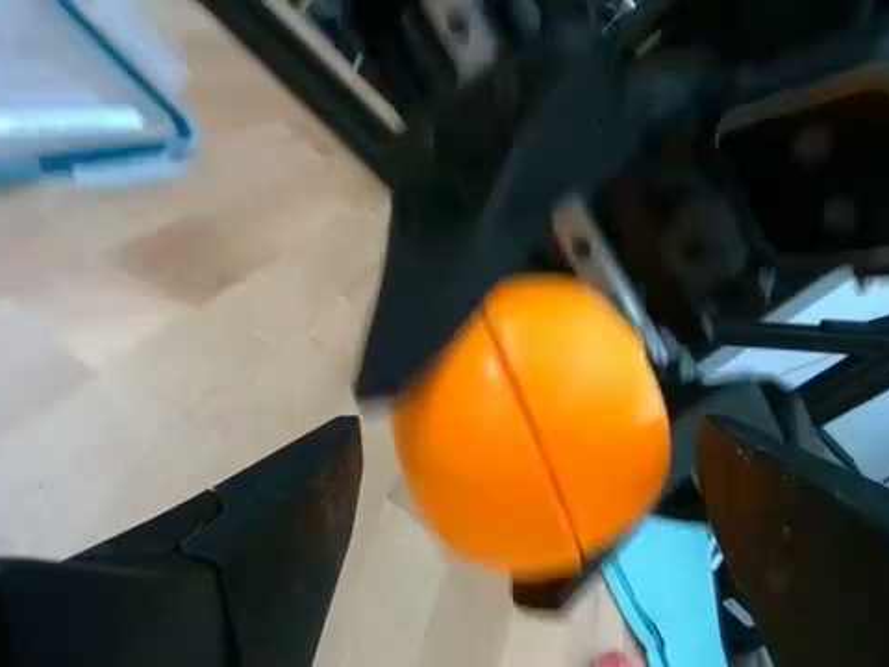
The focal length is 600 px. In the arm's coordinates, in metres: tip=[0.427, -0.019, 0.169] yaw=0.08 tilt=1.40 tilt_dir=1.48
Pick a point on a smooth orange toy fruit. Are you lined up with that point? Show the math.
Smooth orange toy fruit: at (530, 423)
Where the gripper would land, going straight down: (514, 443)
Gap right in the image: about -0.003 m
Gap up in the image: about -0.004 m
Image right, in the arm's axes = (cos(yaw), sin(yaw)) = (cos(0.08), sin(0.08)) = (0.997, 0.080)
Image up, in the arm's axes = (-sin(yaw), cos(yaw)) = (-0.080, 0.997)
Move = gap right * image right + gap up * image up = -0.003 * (0.997, 0.080) + (-0.004) * (-0.080, 0.997) = (-0.003, -0.004) m
New position = tip + move = (0.427, -0.019) + (-0.003, -0.004) = (0.424, -0.023) m
Distance to move = sqrt((-0.003)^2 + (-0.004)^2) = 0.005 m
Lined up (within 0.02 m)? 0.005 < 0.02, so yes
